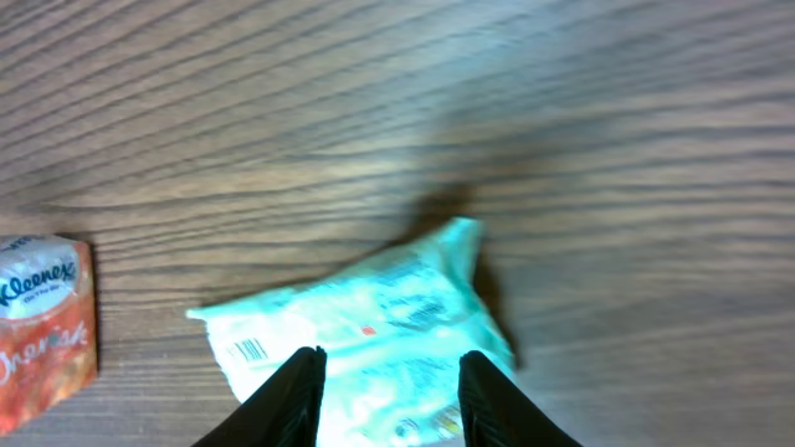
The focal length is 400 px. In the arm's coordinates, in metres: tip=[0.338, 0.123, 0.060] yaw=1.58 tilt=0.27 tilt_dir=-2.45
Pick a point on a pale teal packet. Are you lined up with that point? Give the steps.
Pale teal packet: at (395, 317)
Going straight down, the gripper lands at: (416, 296)
Gap right in the image ≈ -0.007 m
Gap up in the image ≈ -0.009 m
Image right, in the arm's axes = (cos(yaw), sin(yaw)) = (cos(1.58), sin(1.58)) = (-0.009, 1.000)
Image up, in the arm's axes = (-sin(yaw), cos(yaw)) = (-1.000, -0.009)
Move = gap right × image right + gap up × image up = -0.007 × (-0.009, 1.000) + (-0.009) × (-1.000, -0.009) = (0.009, -0.007) m
Goal = tip + move = (0.338, 0.123) + (0.009, -0.007) = (0.347, 0.116) m
Distance to move = √(0.009² + (-0.007)²) = 0.011 m
Lined up (within 0.02 m)? 0.011 < 0.02, so yes
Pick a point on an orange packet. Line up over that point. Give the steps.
Orange packet: at (47, 324)
Going straight down, the gripper lands at: (416, 296)
Gap right in the image ≈ -0.160 m
Gap up in the image ≈ -0.028 m
Image right, in the arm's axes = (cos(yaw), sin(yaw)) = (cos(1.58), sin(1.58)) = (-0.009, 1.000)
Image up, in the arm's axes = (-sin(yaw), cos(yaw)) = (-1.000, -0.009)
Move = gap right × image right + gap up × image up = -0.160 × (-0.009, 1.000) + (-0.028) × (-1.000, -0.009) = (0.029, -0.160) m
Goal = tip + move = (0.338, 0.123) + (0.029, -0.160) = (0.367, -0.037) m
Distance to move = √(0.029² + (-0.160)²) = 0.163 m
Already lined up (within 0.02 m)? 0.163 ≥ 0.02, so no
